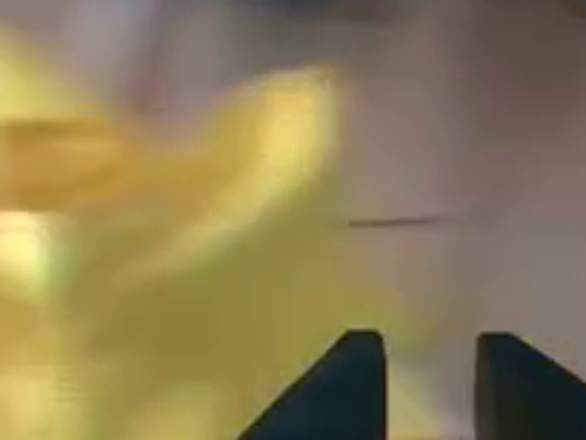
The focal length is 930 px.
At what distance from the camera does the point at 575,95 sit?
1.140ft

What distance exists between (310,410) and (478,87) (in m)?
0.282

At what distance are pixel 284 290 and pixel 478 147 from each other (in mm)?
147

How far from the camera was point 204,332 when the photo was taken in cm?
20.6

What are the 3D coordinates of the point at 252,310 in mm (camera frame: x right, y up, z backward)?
(-9, -21, -214)

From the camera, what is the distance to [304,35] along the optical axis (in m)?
0.349

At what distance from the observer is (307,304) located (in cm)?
22.5

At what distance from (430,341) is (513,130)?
87mm

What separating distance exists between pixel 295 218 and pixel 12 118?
67mm

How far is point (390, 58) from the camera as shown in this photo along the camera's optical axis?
0.348 meters

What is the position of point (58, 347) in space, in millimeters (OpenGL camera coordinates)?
(-47, -25, -189)

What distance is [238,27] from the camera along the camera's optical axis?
0.349 metres

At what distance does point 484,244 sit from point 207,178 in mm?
147

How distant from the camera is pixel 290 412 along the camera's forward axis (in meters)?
0.082

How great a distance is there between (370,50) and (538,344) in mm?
125

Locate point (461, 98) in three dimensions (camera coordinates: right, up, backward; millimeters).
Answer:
(64, 46, -345)

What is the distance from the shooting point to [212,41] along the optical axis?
0.347 meters

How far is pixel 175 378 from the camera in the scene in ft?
0.661
